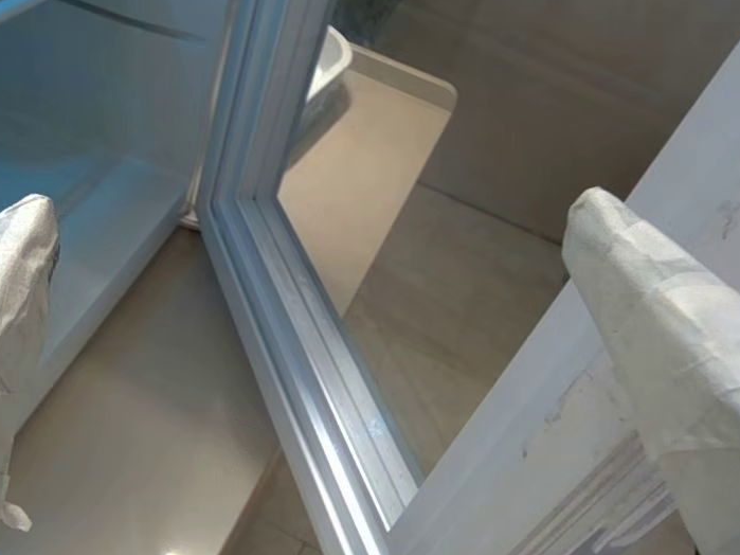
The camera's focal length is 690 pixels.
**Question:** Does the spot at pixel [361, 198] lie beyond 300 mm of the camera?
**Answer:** yes

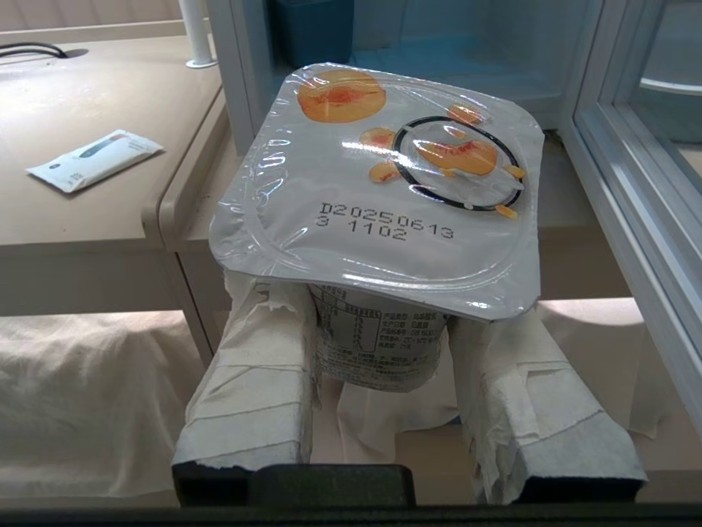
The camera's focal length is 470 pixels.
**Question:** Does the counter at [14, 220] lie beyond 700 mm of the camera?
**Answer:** no

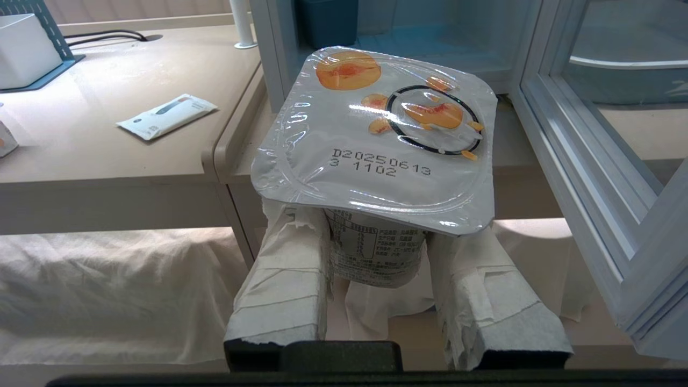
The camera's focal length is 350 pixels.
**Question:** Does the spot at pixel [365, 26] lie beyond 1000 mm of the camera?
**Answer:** no

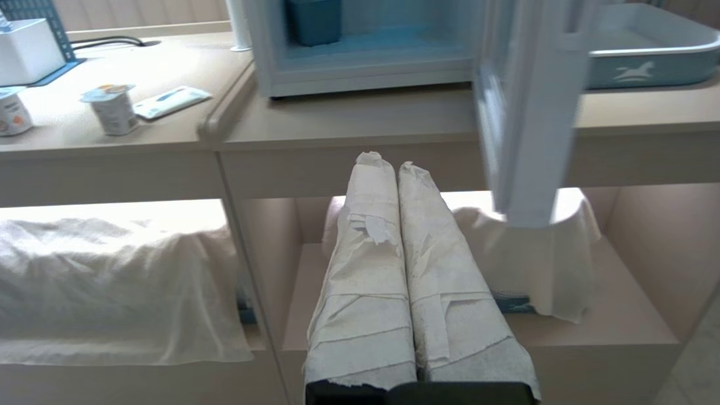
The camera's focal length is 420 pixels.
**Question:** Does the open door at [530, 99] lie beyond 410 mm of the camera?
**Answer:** no

